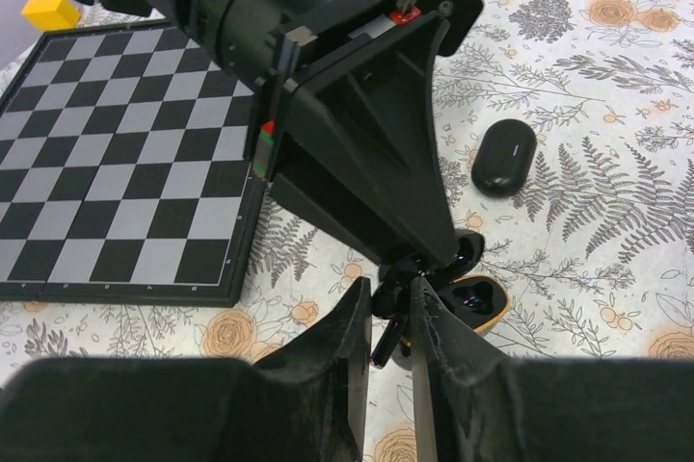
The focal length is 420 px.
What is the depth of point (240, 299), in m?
0.304
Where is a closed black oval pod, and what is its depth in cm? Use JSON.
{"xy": [505, 157], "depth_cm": 29.7}
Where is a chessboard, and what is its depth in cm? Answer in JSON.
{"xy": [105, 164], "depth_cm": 35.8}
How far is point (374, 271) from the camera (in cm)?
29.7
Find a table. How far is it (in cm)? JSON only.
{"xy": [654, 192], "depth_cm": 29.2}
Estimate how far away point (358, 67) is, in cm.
15.6
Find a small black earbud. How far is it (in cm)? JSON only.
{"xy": [390, 285], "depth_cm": 15.4}
